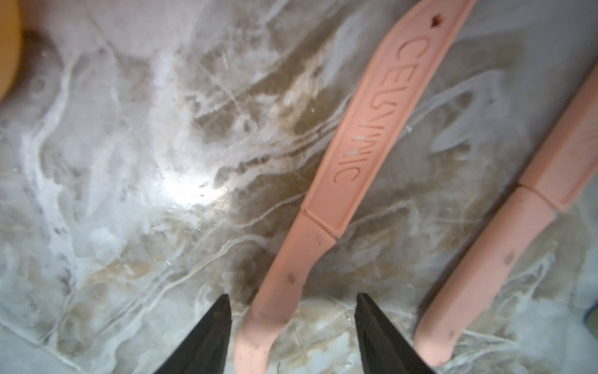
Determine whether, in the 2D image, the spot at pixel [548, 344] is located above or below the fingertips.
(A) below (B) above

(A)

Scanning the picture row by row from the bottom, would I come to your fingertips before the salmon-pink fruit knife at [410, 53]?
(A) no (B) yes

(B)

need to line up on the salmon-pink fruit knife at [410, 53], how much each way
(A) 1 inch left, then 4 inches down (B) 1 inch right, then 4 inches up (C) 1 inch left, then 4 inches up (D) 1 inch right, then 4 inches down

(B)

